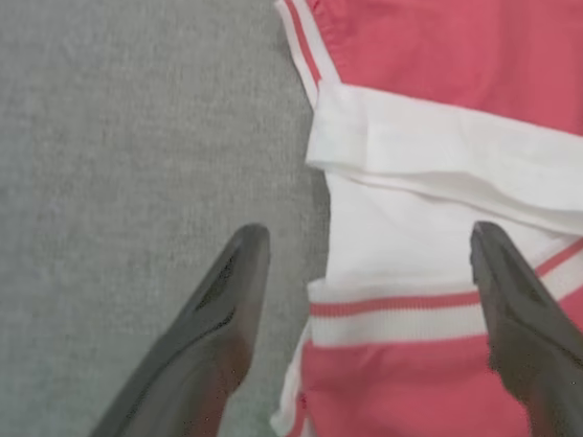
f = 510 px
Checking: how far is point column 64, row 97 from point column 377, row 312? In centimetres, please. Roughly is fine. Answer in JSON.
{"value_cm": 12}

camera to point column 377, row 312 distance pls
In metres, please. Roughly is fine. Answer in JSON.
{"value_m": 0.14}

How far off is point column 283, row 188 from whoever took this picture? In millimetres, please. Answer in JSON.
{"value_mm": 165}

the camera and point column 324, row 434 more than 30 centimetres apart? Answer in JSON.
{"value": false}

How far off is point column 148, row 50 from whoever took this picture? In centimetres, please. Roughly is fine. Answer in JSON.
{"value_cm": 18}

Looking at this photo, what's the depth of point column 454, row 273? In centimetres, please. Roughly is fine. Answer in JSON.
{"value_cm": 15}

